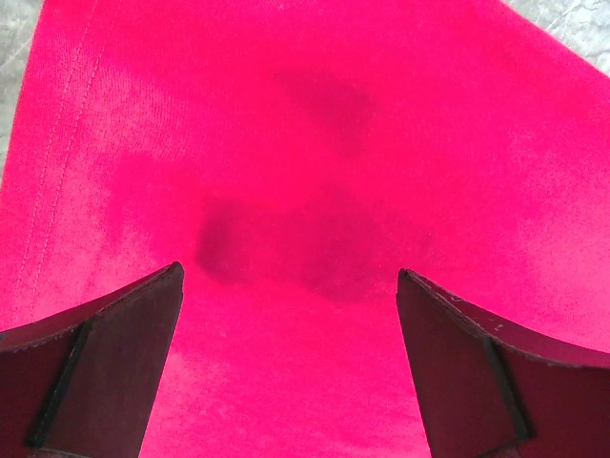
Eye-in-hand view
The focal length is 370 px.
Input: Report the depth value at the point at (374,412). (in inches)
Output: 8.3 inches
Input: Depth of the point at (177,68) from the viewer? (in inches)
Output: 5.4 inches
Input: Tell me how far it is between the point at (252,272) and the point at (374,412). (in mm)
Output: 113 millimetres
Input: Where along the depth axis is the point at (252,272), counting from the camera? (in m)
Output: 0.172 metres
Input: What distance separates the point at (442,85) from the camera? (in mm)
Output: 148 millimetres
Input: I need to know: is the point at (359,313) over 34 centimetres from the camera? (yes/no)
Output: no
